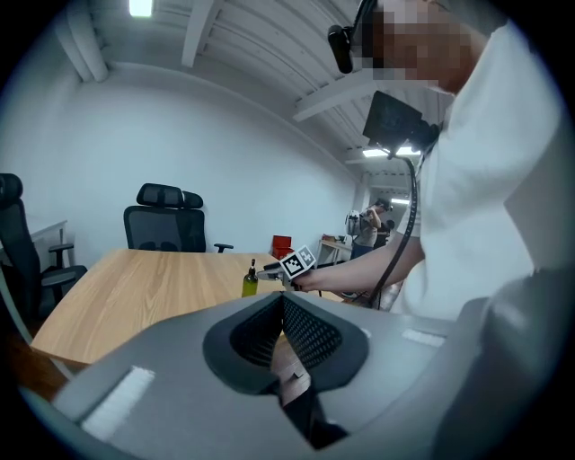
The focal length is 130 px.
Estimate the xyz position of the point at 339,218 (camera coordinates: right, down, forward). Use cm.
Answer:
(115.2, -22.1, 292.0)

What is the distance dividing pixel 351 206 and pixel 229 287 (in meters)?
3.433

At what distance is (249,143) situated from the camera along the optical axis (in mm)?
1357

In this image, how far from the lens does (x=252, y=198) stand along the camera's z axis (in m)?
1.552

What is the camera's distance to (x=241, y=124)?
123.3 centimetres

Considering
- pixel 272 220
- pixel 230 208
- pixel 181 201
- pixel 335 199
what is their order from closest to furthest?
pixel 181 201
pixel 230 208
pixel 272 220
pixel 335 199

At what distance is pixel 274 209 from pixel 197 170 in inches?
39.94

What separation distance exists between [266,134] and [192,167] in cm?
93.3

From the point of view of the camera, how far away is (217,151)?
118.5cm

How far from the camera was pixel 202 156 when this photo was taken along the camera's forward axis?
43.74 inches

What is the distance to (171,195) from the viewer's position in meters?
0.774

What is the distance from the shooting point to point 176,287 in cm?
43.5

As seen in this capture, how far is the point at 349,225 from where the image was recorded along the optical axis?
5.519 feet

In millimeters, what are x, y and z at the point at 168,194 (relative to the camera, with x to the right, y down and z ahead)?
(-837, -240, 759)

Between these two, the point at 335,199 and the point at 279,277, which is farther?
the point at 335,199

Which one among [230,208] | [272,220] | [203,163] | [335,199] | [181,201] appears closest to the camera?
[181,201]

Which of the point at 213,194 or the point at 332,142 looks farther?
the point at 332,142

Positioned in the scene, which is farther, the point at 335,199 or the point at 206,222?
the point at 335,199

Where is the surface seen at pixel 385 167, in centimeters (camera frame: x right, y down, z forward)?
(240.1, -149.8, 273.2)

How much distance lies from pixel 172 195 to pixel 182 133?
0.698m

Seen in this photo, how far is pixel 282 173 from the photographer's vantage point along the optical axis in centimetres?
172.6

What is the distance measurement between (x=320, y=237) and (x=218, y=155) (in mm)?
2111

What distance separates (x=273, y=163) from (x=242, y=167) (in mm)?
423
